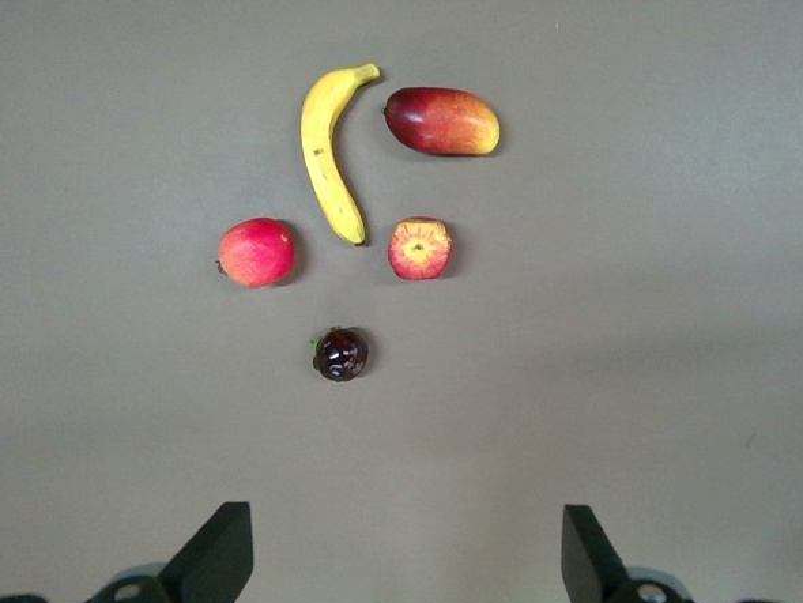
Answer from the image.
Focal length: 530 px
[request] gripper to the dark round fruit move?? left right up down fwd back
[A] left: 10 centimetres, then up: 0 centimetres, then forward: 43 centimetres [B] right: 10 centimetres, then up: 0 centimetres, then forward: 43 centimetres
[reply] [A]
